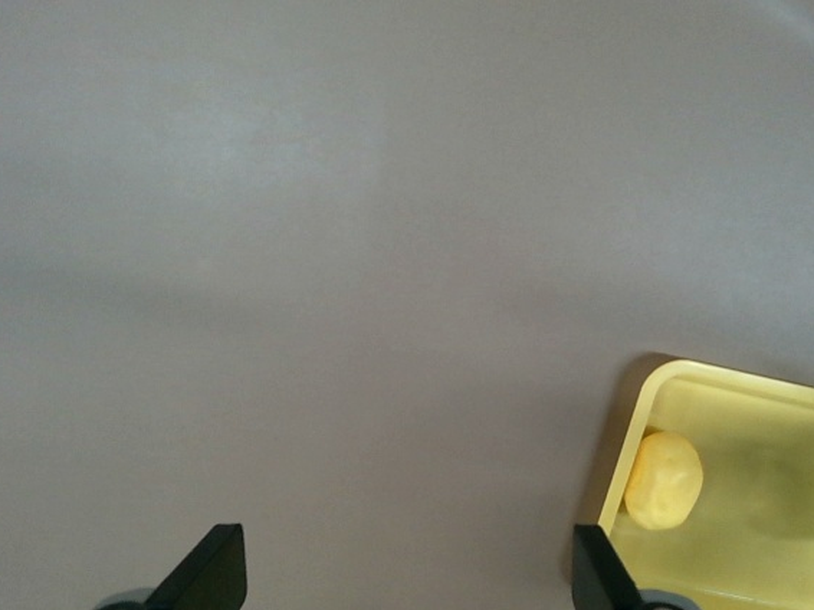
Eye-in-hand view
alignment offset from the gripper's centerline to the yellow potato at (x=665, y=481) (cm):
right 20.4, then down 8.1
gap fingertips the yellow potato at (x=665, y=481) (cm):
38.8
